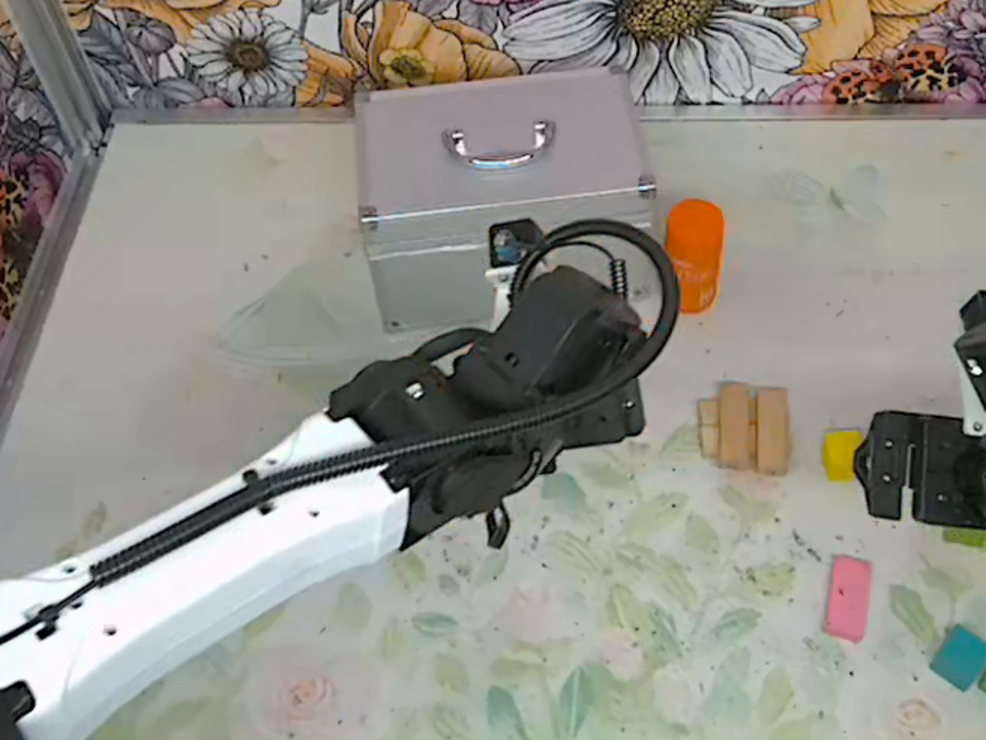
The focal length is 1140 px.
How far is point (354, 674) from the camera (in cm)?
85.4
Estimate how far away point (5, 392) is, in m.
1.076
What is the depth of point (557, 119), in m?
0.998
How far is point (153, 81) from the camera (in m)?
1.253
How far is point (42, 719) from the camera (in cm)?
41.8
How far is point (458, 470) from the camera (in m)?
0.545
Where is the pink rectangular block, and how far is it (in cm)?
(848, 587), 90.7 cm
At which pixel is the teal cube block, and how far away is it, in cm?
(958, 656), 86.6 cm
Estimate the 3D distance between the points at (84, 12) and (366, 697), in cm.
74.4
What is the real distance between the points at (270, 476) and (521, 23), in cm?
75.9
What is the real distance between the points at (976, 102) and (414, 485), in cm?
94.8
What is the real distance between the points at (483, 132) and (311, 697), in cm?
47.0
